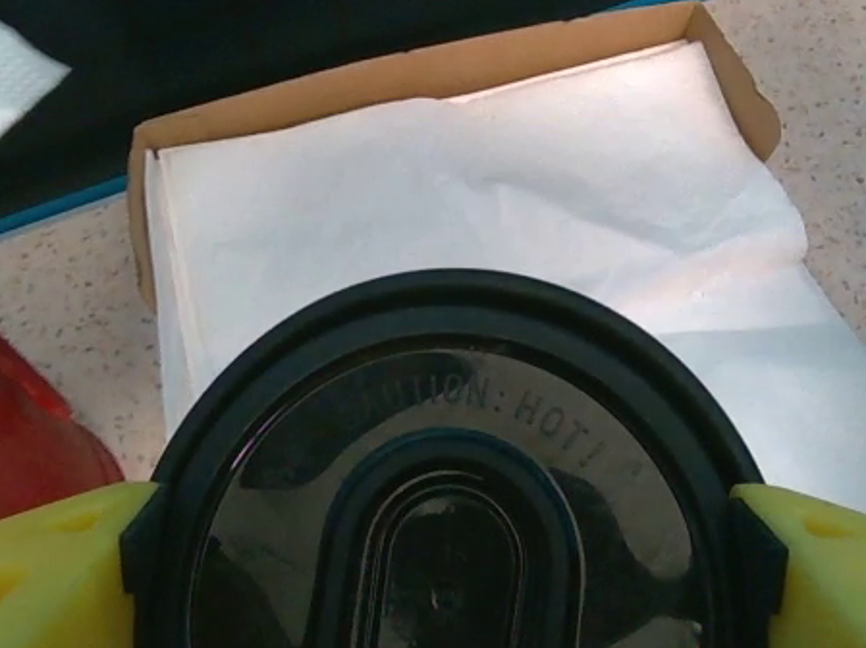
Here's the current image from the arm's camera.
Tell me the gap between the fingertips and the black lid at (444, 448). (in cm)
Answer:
1.0 centimeters
